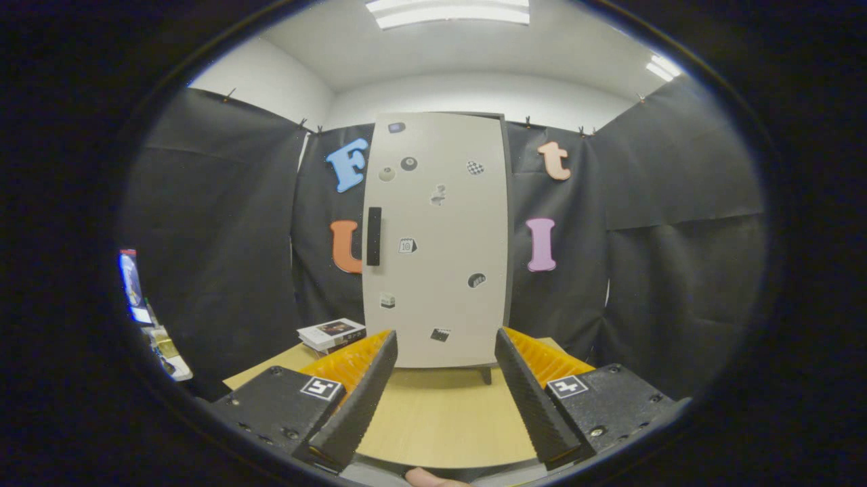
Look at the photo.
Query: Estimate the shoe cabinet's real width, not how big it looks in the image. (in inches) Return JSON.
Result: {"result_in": 13.4}
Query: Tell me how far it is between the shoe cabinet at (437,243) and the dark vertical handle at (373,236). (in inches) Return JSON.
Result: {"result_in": 5.8}
